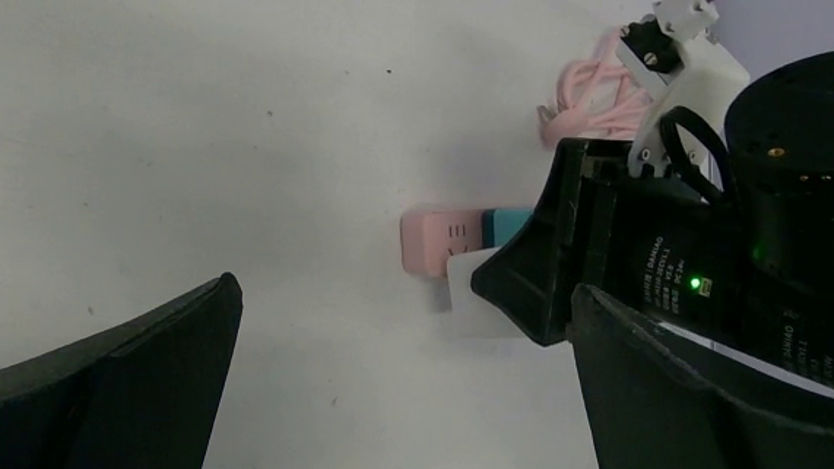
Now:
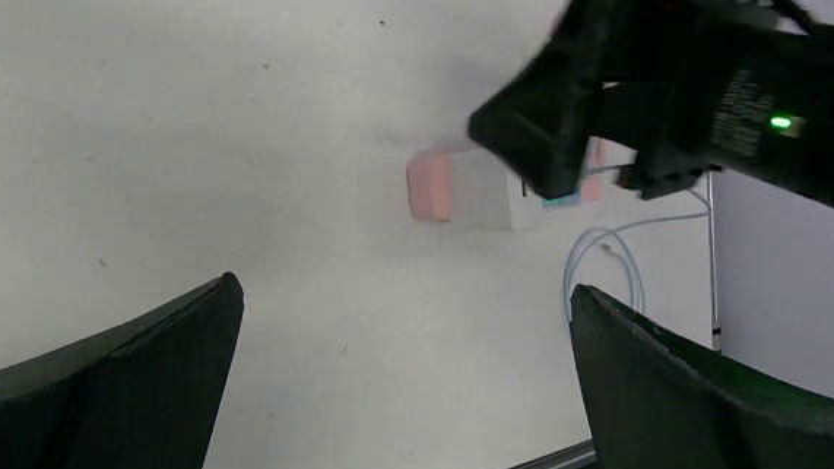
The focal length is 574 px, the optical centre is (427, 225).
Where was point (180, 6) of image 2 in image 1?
[184, 55]
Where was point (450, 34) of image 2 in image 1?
[454, 84]
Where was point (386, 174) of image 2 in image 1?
[383, 224]
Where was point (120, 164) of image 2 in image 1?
[114, 212]
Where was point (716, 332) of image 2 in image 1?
hidden
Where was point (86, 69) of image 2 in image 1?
[87, 117]
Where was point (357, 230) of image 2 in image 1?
[351, 280]
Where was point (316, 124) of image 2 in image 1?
[314, 174]
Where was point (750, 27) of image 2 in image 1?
moved
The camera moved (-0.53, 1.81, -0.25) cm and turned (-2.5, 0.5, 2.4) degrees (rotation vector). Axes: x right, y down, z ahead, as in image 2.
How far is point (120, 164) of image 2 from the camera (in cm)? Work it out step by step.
Match in image 1: (114, 212)
Lens distortion: small
Corrected for the turn = (114, 212) rotated by (2.5, -0.5, -2.4) degrees = (106, 200)
Disparity in y = 200 − 164 = 36 px
Pixels from centre = 200 − 225 = -25 px
Depth = (focal length × move down − pixels from centre × move ahead) / disparity = (574 × 1.81 − (-25) × (-0.25)) / 36 = (1038.94 − 6.25) / 36 = 1032.69 / 36 = 28.7 cm
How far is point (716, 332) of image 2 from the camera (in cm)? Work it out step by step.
Match in image 1: hidden, so can't triangulate
Depth by eye ≈ 75.8 cm
